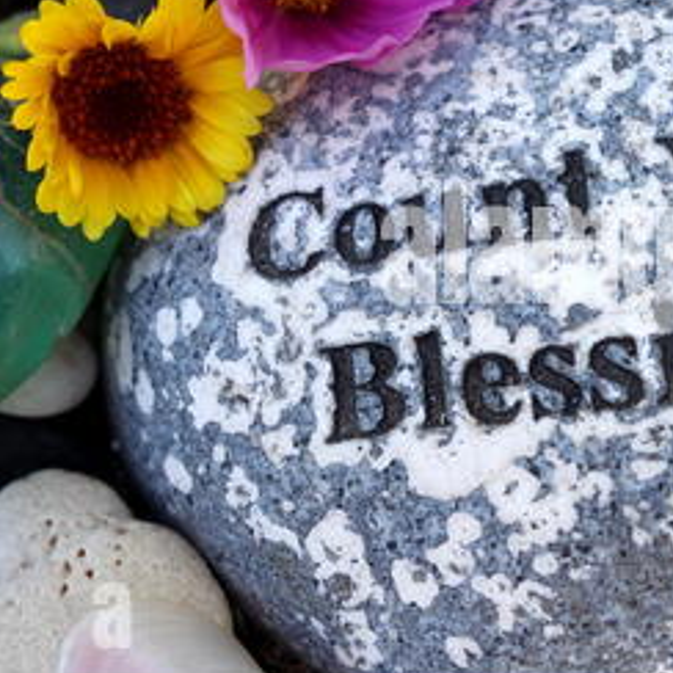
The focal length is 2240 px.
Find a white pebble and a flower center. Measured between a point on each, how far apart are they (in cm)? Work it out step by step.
White pebble: pixel (56, 580), depth ≈ 39.9 cm
Flower center: pixel (122, 103), depth ≈ 38.6 cm
Offset in the image plane ≈ 8.5 cm
Depth offset = 39.9 - 38.6 = 1.3 cm
Total distance = √(offset in the image plane² + depth offset²) = √(8.5² + 1.3²) = 8.6 cm
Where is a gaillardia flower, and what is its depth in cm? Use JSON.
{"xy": [133, 111], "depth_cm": 38.7}
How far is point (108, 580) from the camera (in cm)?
40.0
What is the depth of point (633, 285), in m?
0.381
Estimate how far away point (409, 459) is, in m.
0.381
